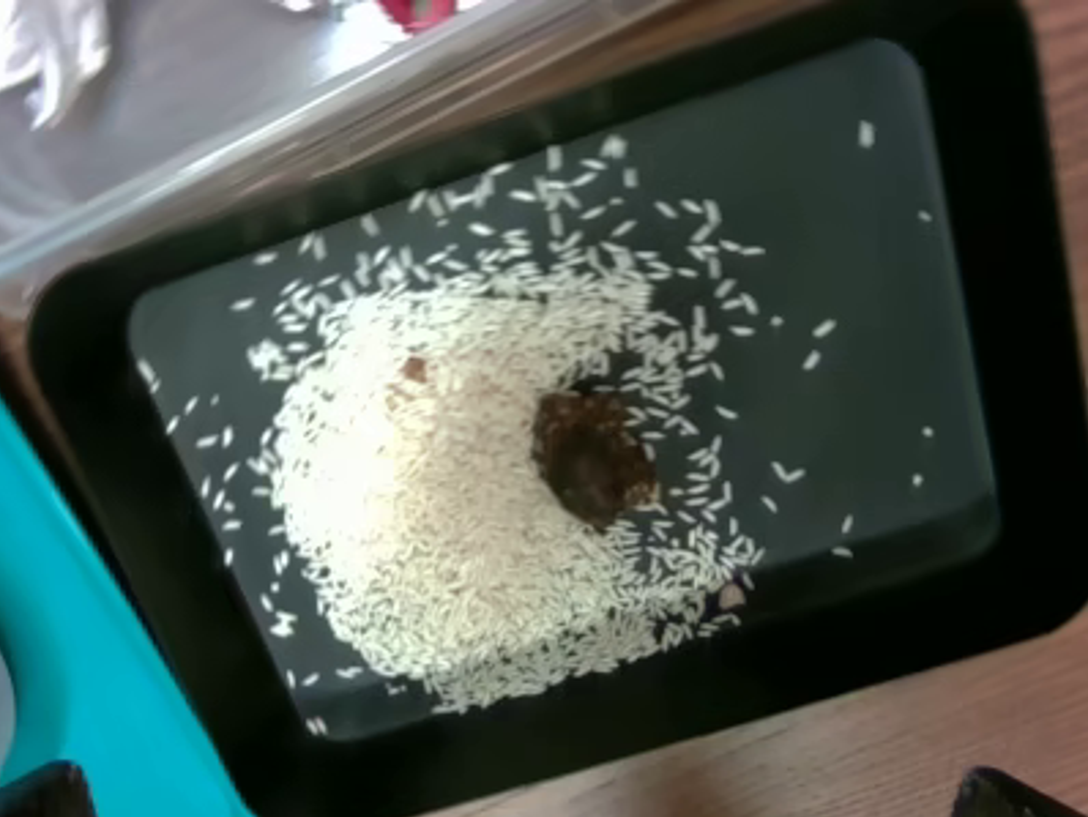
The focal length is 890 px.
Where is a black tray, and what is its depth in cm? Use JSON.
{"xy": [848, 638], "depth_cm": 29.0}
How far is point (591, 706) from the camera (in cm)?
30.1
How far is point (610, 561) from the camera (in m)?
0.293
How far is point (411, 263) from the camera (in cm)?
26.6
